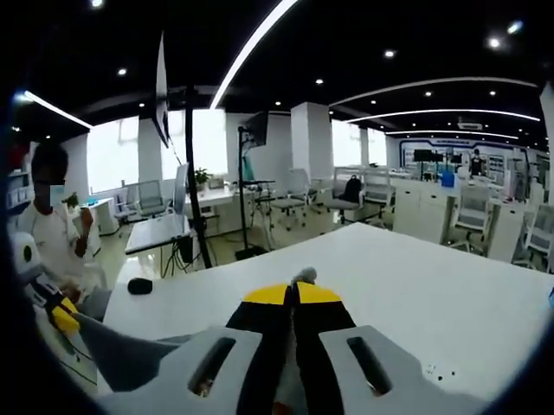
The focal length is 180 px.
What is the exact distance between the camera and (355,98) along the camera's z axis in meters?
4.090

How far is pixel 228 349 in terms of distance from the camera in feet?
0.152

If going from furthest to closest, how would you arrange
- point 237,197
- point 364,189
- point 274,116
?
point 274,116 > point 364,189 > point 237,197

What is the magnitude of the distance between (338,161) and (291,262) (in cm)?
523.0

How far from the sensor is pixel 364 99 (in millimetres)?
4127

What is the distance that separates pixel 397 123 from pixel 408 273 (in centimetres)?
652.8

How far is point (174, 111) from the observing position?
11.915 feet

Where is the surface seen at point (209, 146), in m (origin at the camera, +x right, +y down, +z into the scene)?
(-1.939, -1.412, 4.212)

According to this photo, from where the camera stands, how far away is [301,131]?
14.394ft

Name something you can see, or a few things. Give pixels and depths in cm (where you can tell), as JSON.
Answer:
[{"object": "person", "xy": [54, 233]}, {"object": "towel", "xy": [121, 346]}, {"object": "mouse", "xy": [139, 285], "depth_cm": 38.6}]

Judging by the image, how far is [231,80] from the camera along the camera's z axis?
8.772ft

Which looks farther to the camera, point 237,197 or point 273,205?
point 273,205

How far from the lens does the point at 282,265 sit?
23.56 inches

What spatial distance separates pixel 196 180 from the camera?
9.300ft

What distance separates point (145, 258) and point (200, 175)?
1.656 m

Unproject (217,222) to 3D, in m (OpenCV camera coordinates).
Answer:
(-1.159, 0.346, 2.929)

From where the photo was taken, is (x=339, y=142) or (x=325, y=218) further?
(x=339, y=142)

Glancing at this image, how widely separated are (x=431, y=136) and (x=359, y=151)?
2.861 m
